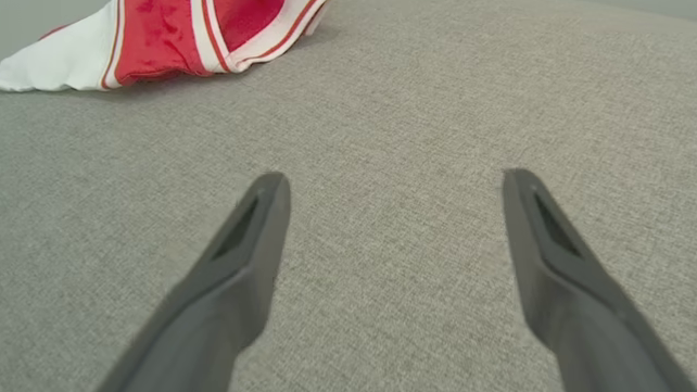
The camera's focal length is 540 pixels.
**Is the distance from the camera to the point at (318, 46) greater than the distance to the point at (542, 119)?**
yes

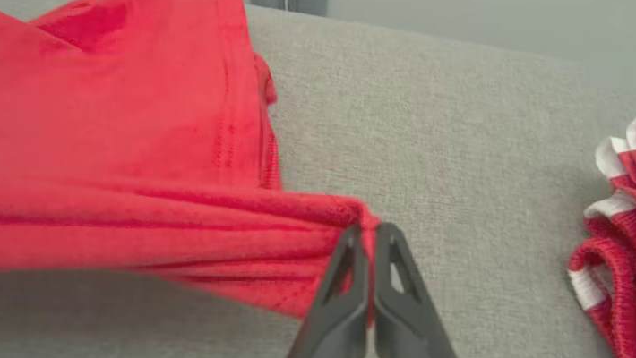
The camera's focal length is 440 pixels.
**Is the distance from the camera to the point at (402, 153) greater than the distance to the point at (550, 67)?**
no

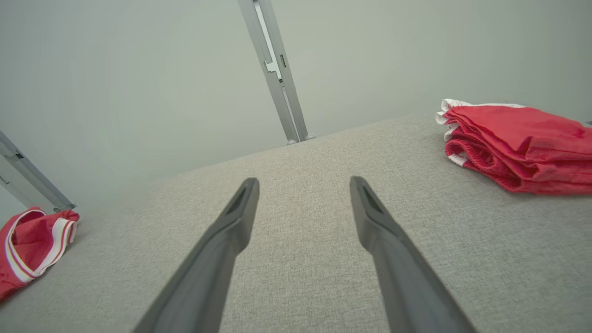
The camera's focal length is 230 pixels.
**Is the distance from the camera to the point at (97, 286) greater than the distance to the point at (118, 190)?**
no

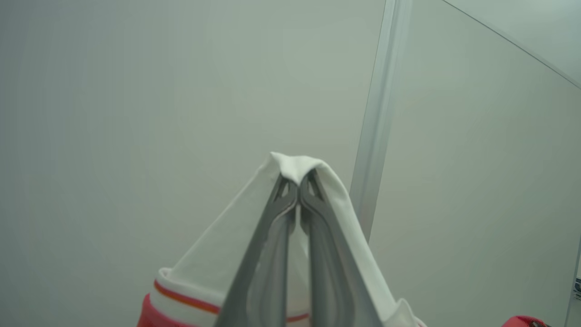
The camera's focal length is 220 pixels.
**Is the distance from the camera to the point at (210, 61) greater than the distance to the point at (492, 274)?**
no

